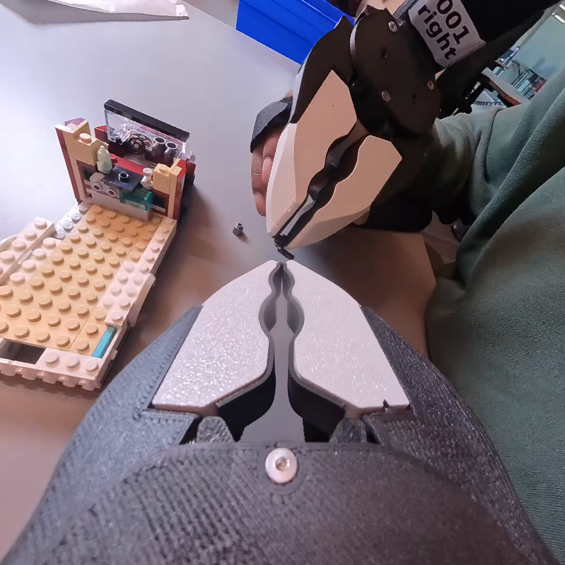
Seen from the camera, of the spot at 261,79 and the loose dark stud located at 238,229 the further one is the spot at 261,79.
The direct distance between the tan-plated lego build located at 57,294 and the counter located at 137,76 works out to 286 millimeters.
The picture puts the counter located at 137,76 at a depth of 295 millimeters.
